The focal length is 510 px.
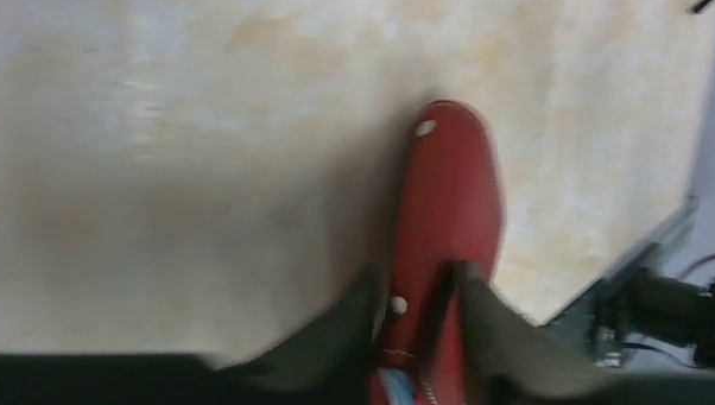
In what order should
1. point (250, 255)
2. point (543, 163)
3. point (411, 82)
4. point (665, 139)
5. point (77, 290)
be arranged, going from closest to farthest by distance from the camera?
point (77, 290), point (250, 255), point (411, 82), point (543, 163), point (665, 139)

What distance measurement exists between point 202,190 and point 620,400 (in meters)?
0.115

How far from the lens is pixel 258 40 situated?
13.6 cm

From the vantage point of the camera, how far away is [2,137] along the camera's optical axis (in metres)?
0.104

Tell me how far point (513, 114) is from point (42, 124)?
0.196m

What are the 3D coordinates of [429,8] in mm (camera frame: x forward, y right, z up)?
(181, 26, 69)

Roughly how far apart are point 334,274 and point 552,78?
170mm

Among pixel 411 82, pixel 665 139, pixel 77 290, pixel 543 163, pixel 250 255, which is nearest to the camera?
pixel 77 290

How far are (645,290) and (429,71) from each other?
39.0 cm

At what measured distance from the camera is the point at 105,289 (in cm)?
12.4

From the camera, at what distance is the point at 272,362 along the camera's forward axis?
0.079 meters

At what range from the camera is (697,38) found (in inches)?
19.44

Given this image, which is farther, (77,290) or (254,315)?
(254,315)

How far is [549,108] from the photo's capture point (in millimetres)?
271

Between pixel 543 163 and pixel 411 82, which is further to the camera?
pixel 543 163

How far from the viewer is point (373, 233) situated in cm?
18.8

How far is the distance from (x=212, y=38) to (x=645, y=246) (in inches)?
21.25

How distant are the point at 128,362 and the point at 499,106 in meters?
0.220

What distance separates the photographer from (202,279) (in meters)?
0.142

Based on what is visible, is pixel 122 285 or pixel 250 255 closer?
pixel 122 285

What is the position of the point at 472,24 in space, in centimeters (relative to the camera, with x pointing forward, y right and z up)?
(20.1, 4.6, 7.1)

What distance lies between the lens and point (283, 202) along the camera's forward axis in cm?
15.5

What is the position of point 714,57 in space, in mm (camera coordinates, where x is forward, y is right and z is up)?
(581, 440, 180)
